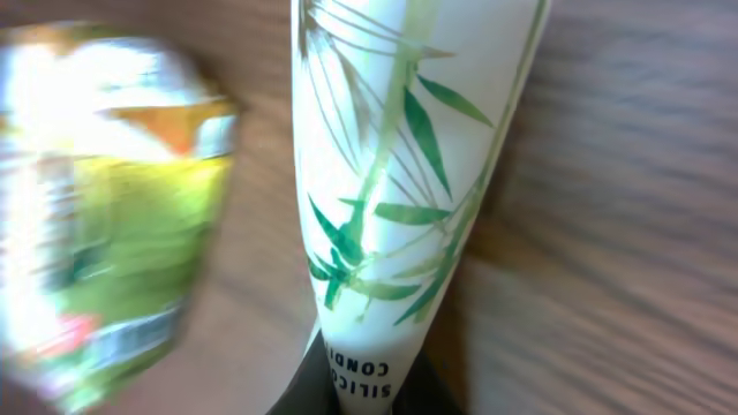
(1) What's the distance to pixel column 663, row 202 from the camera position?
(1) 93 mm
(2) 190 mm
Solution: 1
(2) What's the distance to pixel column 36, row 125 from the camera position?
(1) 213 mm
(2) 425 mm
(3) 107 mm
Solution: 3
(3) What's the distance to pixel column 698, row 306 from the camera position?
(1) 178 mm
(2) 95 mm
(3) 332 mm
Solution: 2
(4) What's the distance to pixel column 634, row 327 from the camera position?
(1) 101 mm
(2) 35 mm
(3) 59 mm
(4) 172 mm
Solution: 1
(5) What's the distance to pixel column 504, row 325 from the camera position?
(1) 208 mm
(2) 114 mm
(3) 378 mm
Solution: 2
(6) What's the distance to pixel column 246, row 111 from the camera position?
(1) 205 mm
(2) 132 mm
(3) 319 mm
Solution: 2
